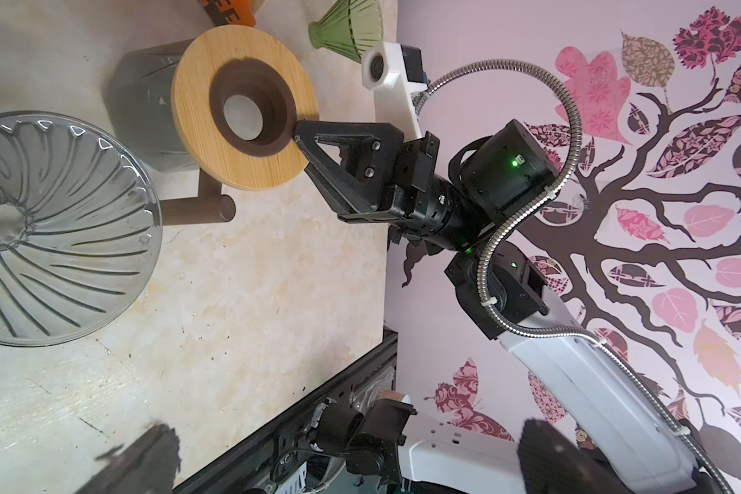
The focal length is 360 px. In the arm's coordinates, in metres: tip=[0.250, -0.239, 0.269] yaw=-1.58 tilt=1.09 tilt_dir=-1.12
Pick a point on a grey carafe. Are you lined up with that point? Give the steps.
Grey carafe: pixel (137, 108)
Going straight down, the gripper lands at: (34, 336)
Offset right in the image ≈ 0.089 m
Offset up in the image ≈ 0.132 m
Image right, in the arm's axes = (cos(yaw), sin(yaw)) = (cos(-1.58), sin(-1.58)) = (-0.009, -1.000)
Image up, in the arm's axes = (-sin(yaw), cos(yaw)) = (1.000, -0.009)
Move = offset right * image right + offset up * image up = 0.089 * (-0.009, -1.000) + 0.132 * (1.000, -0.009) = (0.131, -0.090) m
New position = tip + move = (0.250, -0.239) + (0.131, -0.090) = (0.381, -0.329) m
Length of the move = sqrt(0.131^2 + (-0.090)^2) = 0.159 m
Lined up (within 0.02 m)? 0.159 >= 0.02, so no
